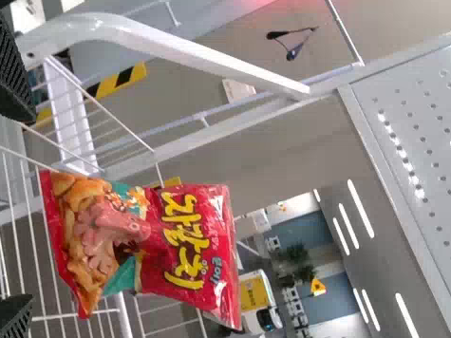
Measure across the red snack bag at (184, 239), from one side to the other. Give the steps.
Real size ≈ 13.9 cm
Edge pixels: (181, 185), (189, 303)
Apparent size = √((189 − 181)² + (303 − 185)²) = 118 px
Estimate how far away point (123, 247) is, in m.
0.394
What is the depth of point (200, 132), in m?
0.490
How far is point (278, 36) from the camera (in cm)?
156.9
